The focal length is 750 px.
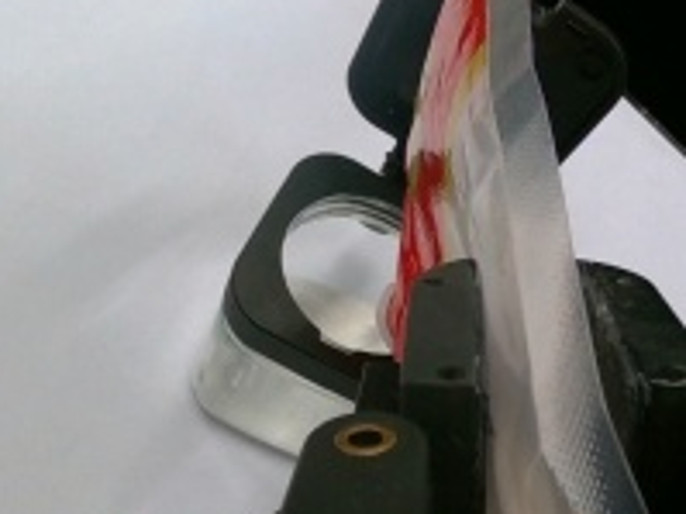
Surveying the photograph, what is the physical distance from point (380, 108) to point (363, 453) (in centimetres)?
18.6

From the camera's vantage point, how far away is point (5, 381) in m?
0.268

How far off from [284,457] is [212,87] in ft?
0.573

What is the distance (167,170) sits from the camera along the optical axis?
1.085ft

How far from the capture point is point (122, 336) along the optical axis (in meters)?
0.288

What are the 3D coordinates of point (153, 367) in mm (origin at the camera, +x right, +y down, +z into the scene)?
(-68, 41, 286)

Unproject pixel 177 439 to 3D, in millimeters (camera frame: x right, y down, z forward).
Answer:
(-58, 66, 275)

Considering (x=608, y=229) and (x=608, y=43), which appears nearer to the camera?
(x=608, y=43)

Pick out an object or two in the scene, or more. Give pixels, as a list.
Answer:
- thin bag (532, 177)

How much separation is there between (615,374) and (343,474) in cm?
3.3

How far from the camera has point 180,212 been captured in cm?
32.3

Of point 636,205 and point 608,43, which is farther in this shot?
point 636,205

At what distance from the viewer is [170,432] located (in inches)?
10.84

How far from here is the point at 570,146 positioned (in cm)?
21.3

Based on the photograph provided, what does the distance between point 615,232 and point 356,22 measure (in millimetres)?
180

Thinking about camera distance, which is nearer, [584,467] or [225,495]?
[584,467]

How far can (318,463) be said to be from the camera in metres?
0.073

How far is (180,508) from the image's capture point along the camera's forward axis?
0.863ft
